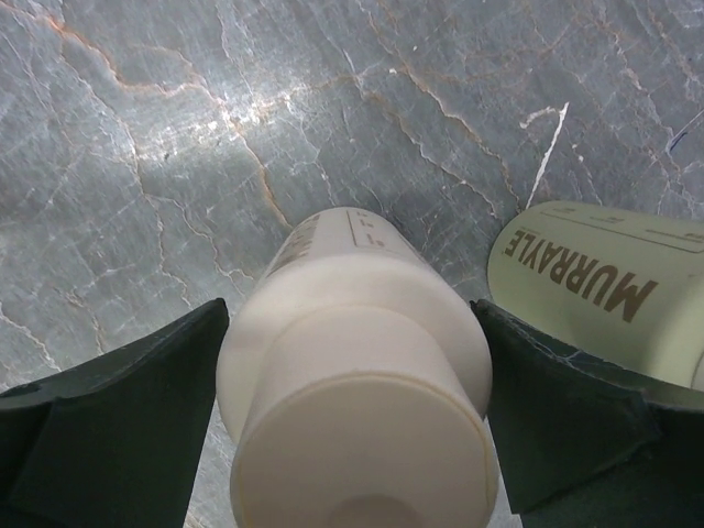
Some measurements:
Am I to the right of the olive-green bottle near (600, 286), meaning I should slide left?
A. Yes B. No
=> B.
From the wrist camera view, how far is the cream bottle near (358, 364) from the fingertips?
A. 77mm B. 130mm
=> A.
